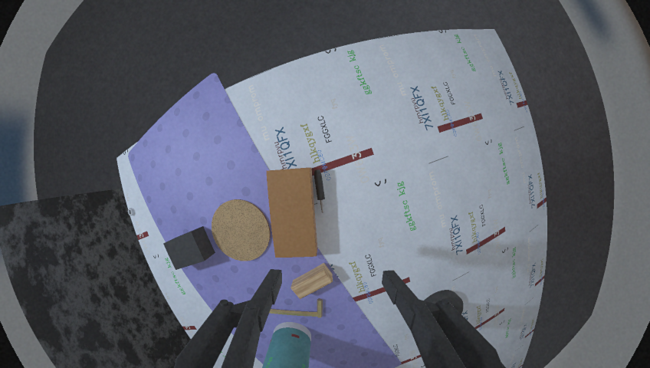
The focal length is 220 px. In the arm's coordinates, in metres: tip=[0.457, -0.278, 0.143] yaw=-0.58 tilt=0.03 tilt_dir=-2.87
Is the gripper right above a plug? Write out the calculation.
Plug: pixel (320, 188)
Where the gripper would land: (329, 225)
Error right in the picture ≈ -0.015 m
Error up in the picture ≈ 0.052 m
Picture right, in the arm's axes = (cos(yaw), sin(yaw)) = (cos(-0.58), sin(-0.58)) = (0.836, -0.548)
Picture up, in the arm's axes = (-sin(yaw), cos(yaw)) = (0.548, 0.836)
Move = error right * picture right + error up * picture up = -0.015 * (0.836, -0.548) + 0.052 * (0.548, 0.836) = (0.016, 0.052) m
Goal = tip + move = (0.457, -0.278) + (0.016, 0.052) = (0.473, -0.226) m
Distance to move = sqrt(0.016^2 + 0.052^2) = 0.054 m
Lined up (within 0.02 m)? 0.054 >= 0.02, so no
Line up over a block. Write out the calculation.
Block: pixel (292, 212)
Where the gripper would land: (329, 225)
Error right in the picture ≈ -0.046 m
Error up in the picture ≈ 0.023 m
Picture right, in the arm's axes = (cos(yaw), sin(yaw)) = (cos(-0.58), sin(-0.58)) = (0.836, -0.548)
Picture up, in the arm's axes = (-sin(yaw), cos(yaw)) = (0.548, 0.836)
Move = error right * picture right + error up * picture up = -0.046 * (0.836, -0.548) + 0.023 * (0.548, 0.836) = (-0.026, 0.044) m
Goal = tip + move = (0.457, -0.278) + (-0.026, 0.044) = (0.431, -0.234) m
Distance to move = sqrt((-0.026)^2 + 0.044^2) = 0.051 m
Lined up to begin with (within 0.02 m)? 0.051 >= 0.02, so no
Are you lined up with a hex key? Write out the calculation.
Hex key: pixel (297, 313)
Where the gripper would land: (329, 225)
Error right in the picture ≈ -0.047 m
Error up in the picture ≈ -0.144 m
Picture right, in the arm's axes = (cos(yaw), sin(yaw)) = (cos(-0.58), sin(-0.58)) = (0.836, -0.548)
Picture up, in the arm's axes = (-sin(yaw), cos(yaw)) = (0.548, 0.836)
Move = error right * picture right + error up * picture up = -0.047 * (0.836, -0.548) + (-0.144) * (0.548, 0.836) = (-0.118, -0.095) m
Goal = tip + move = (0.457, -0.278) + (-0.118, -0.095) = (0.339, -0.373) m
Distance to move = sqrt((-0.118)^2 + (-0.095)^2) = 0.151 m
Lined up (within 0.02 m)? 0.151 >= 0.02, so no
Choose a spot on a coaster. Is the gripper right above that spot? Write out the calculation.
Coaster: pixel (241, 230)
Where the gripper would land: (329, 225)
Error right in the picture ≈ -0.126 m
Error up in the picture ≈ -0.012 m
Picture right, in the arm's axes = (cos(yaw), sin(yaw)) = (cos(-0.58), sin(-0.58)) = (0.836, -0.548)
Picture up, in the arm's axes = (-sin(yaw), cos(yaw)) = (0.548, 0.836)
Move = error right * picture right + error up * picture up = -0.126 * (0.836, -0.548) + (-0.012) * (0.548, 0.836) = (-0.112, 0.059) m
Goal = tip + move = (0.457, -0.278) + (-0.112, 0.059) = (0.345, -0.219) m
Distance to move = sqrt((-0.112)^2 + 0.059^2) = 0.127 m
Lined up (within 0.02 m)? 0.127 >= 0.02, so no
